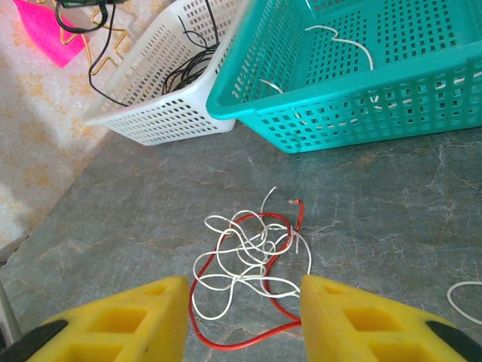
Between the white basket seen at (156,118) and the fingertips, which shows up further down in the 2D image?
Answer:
The fingertips.
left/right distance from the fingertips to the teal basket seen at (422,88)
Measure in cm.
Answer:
Right 12.1 cm.
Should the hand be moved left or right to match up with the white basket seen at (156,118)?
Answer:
Left.
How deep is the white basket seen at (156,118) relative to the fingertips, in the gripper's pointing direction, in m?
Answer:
About 0.319 m.
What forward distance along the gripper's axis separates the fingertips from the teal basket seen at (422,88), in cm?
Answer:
About 13.7 cm.
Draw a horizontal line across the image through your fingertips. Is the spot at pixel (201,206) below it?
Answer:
No.
